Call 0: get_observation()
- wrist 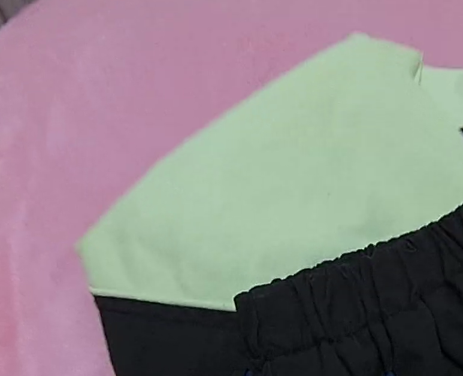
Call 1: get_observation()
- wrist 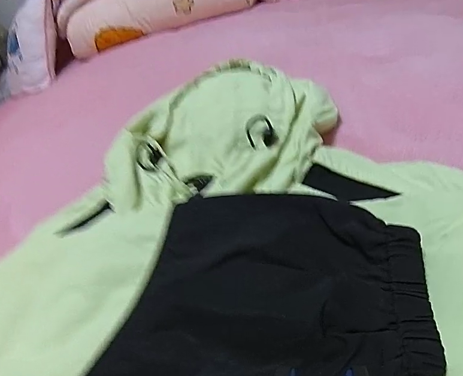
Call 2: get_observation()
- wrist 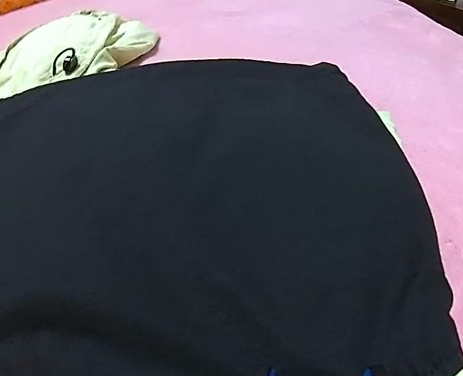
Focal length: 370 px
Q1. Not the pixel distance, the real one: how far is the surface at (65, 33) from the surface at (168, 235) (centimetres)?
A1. 30.7 cm.

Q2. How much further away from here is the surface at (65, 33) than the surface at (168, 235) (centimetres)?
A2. 18.5 cm.

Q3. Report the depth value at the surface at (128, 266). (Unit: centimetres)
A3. 14.2 cm.

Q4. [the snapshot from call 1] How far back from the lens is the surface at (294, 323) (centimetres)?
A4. 18.3 cm.

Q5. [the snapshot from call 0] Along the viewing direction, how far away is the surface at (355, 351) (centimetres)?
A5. 10.6 cm.

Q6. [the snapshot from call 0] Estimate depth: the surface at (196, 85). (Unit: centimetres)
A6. 27.3 cm.

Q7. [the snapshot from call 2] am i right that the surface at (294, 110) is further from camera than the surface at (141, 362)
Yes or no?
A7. Yes.

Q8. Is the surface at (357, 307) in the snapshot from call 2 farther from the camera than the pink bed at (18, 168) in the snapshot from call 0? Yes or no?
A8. No.

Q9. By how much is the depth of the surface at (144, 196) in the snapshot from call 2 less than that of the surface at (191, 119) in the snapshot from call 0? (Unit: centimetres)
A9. 7.6 cm.

